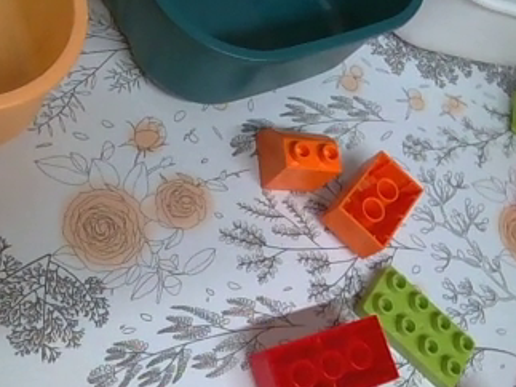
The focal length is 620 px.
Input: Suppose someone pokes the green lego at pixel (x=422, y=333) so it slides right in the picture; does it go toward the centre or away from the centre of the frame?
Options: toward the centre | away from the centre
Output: away from the centre
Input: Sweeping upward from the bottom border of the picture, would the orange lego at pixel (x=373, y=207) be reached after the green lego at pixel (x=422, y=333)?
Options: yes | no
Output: yes
